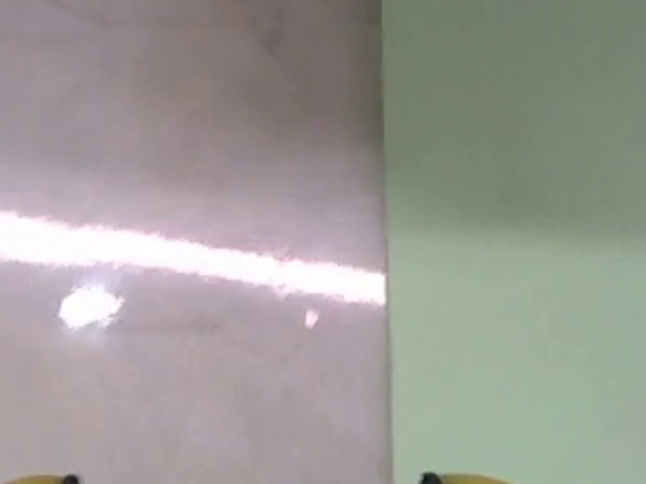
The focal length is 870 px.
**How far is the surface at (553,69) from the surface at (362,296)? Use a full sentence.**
Measured in 3D, the distance from the surface at (553,69) to the surface at (362,296) is 43 mm.

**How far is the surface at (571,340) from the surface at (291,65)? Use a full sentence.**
Measured in 3D, the distance from the surface at (571,340) to the surface at (291,65) is 61 mm.

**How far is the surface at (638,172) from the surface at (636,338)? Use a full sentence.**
Measured in 3D, the distance from the surface at (638,172) to the surface at (636,338) is 27 mm.

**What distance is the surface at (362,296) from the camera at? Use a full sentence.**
The surface at (362,296) appears at a camera distance of 136 mm.

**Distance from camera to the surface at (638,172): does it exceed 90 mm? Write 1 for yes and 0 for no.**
1

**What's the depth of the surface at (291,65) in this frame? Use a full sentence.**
The camera sees the surface at (291,65) at a depth of 121 mm.

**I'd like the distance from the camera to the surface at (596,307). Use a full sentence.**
The camera is separated from the surface at (596,307) by 137 mm.

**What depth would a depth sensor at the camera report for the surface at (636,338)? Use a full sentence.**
The surface at (636,338) lies at roughly 139 mm from the camera.

